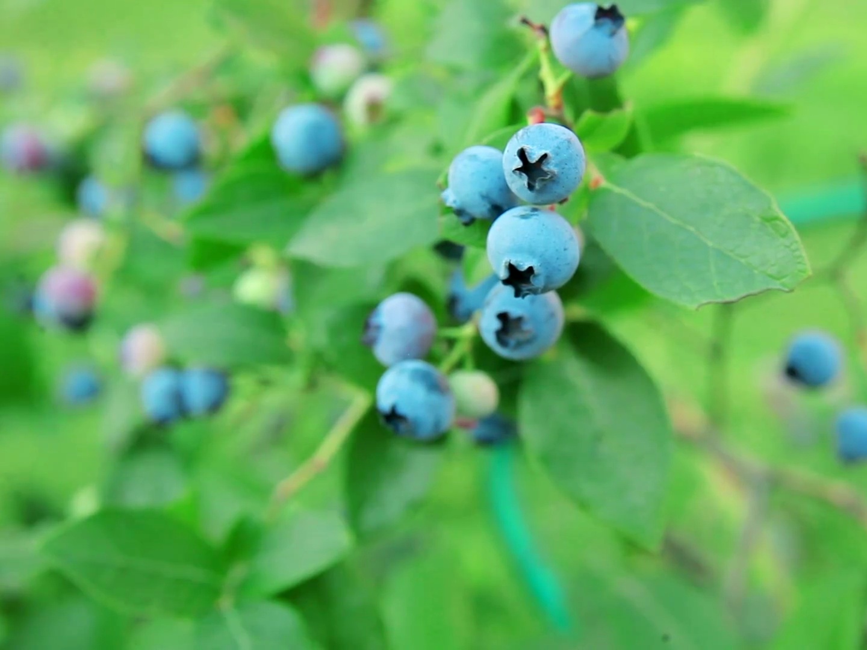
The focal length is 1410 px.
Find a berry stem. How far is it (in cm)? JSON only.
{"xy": [320, 454], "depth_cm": 28.8}
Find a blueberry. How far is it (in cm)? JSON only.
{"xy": [532, 250], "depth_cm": 20.6}
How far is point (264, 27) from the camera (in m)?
0.29
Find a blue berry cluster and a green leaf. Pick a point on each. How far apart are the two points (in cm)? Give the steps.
Blue berry cluster: pixel (859, 420), depth ~ 33.1 cm
Green leaf: pixel (601, 431), depth ~ 24.3 cm
Gap across the image ~ 6.2 cm
Depth gap = 33.1 - 24.3 = 8.8 cm
Total distance = sqrt(gap across the image**2 + depth gap**2) = sqrt(6.2**2 + 8.8**2) = 10.8 cm
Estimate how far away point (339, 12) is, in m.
0.35
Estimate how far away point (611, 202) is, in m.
0.22
